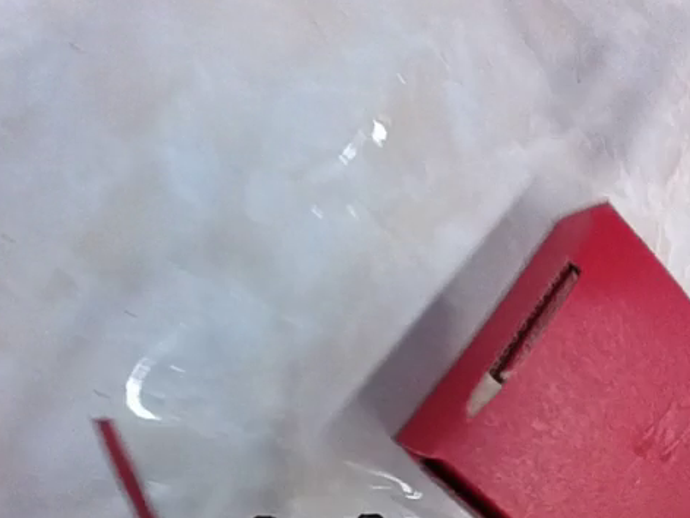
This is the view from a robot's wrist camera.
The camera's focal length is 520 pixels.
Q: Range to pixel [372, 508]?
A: approx. 13 centimeters
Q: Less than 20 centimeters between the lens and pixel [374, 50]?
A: yes
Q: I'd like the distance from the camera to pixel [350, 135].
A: approx. 15 centimeters
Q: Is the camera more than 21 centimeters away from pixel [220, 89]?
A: no
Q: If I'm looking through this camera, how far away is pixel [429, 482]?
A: approx. 13 centimeters
